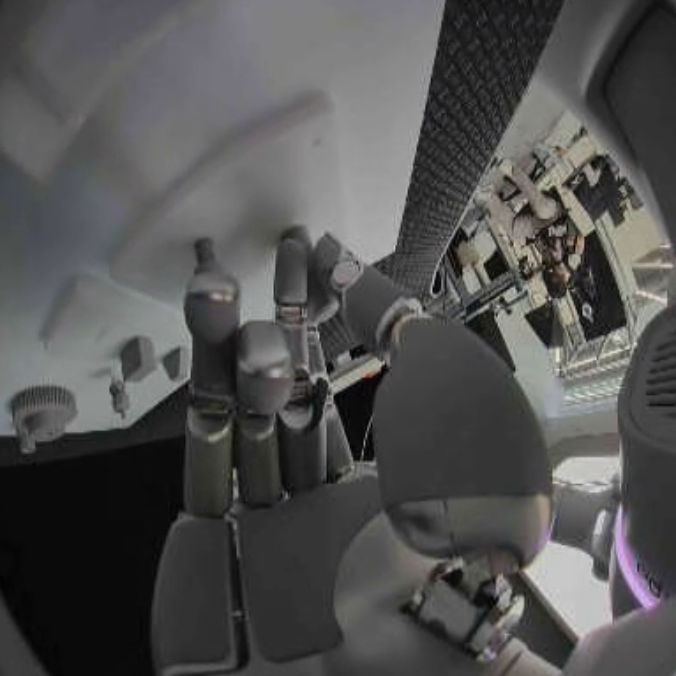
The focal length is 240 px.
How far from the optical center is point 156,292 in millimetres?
107

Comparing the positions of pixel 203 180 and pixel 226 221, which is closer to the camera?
pixel 203 180

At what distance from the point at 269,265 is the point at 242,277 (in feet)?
0.059

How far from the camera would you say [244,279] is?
0.144 meters

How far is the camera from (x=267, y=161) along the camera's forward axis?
8.3cm

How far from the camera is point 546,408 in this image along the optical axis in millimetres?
2816

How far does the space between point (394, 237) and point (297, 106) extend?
0.483 ft

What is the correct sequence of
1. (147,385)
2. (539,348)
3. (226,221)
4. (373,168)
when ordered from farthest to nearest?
(539,348), (147,385), (373,168), (226,221)

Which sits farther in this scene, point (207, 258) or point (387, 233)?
point (387, 233)

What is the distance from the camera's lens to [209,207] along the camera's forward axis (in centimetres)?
8.6

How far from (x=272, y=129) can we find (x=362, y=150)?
0.049m

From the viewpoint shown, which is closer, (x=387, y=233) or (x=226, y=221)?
(x=226, y=221)

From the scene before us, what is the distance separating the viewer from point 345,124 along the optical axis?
0.088m

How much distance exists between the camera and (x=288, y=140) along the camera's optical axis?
0.080m

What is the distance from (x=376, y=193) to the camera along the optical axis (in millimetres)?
139

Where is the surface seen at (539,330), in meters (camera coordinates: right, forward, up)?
(2.712, 2.493, 0.087)

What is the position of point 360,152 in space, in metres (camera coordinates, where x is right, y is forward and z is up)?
(0.010, 0.106, 0.075)

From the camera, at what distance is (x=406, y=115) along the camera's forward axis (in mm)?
95

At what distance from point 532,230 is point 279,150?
2.778m

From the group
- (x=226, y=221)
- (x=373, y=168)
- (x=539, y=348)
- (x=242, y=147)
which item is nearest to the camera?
(x=242, y=147)

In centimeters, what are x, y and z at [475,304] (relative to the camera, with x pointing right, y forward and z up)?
(72.2, 111.3, 14.5)

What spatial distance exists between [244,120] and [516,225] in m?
2.815

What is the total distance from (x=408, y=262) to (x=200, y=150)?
262 mm
